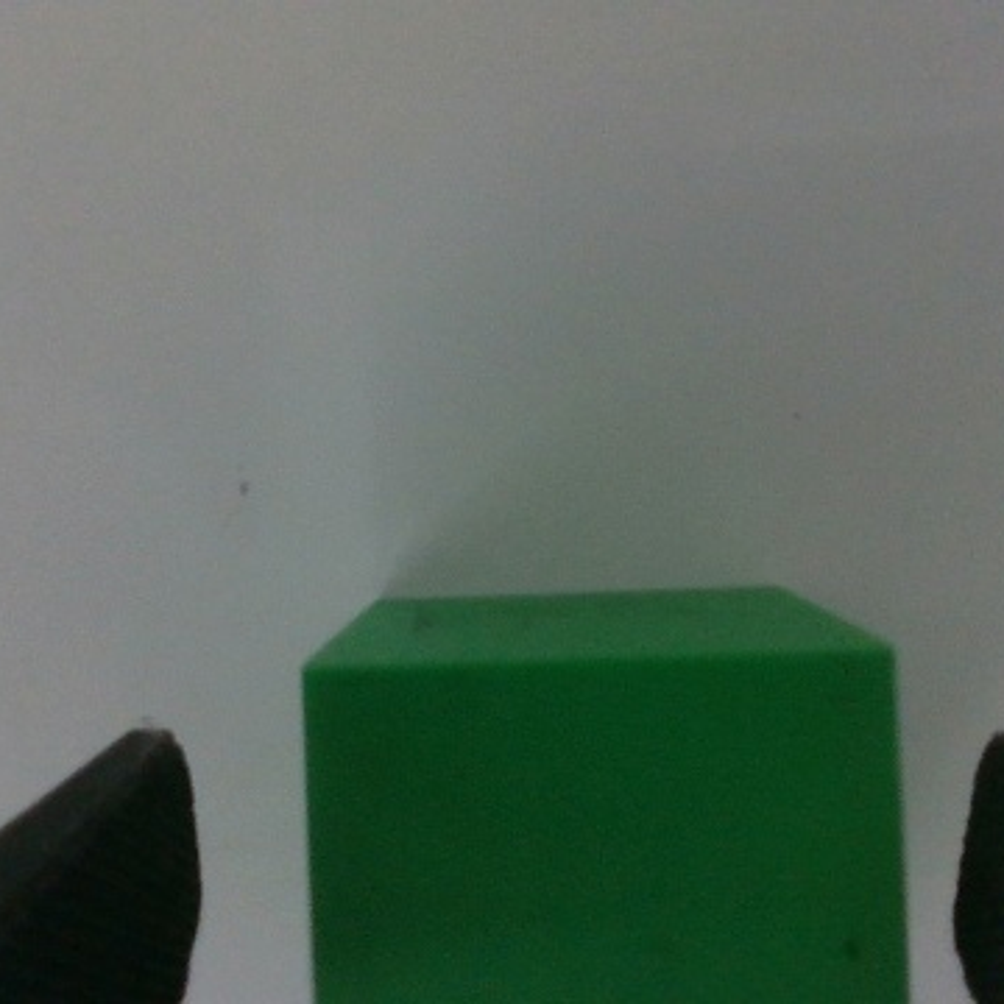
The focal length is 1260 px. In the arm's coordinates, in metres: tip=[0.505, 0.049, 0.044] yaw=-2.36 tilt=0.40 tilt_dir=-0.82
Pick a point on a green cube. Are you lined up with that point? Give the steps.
Green cube: at (601, 796)
Spot straight below the gripper: (567, 848)
Offset right in the picture ≈ 0.002 m
Offset up in the picture ≈ 0.008 m
Picture right, in the arm's axes = (cos(yaw), sin(yaw)) = (cos(-2.36), sin(-2.36)) = (-0.710, -0.704)
Picture up, in the arm's axes = (-sin(yaw), cos(yaw)) = (0.704, -0.710)
Move = offset right × picture right + offset up × picture up = 0.002 × (-0.710, -0.704) + 0.008 × (0.704, -0.710) = (0.004, -0.007) m
Target = tip + move = (0.505, 0.049) + (0.004, -0.007) = (0.509, 0.042) m
Distance to move = √(0.004² + (-0.007)²) = 0.008 m
Lined up (within 0.02 m)? 0.008 < 0.02, so yes
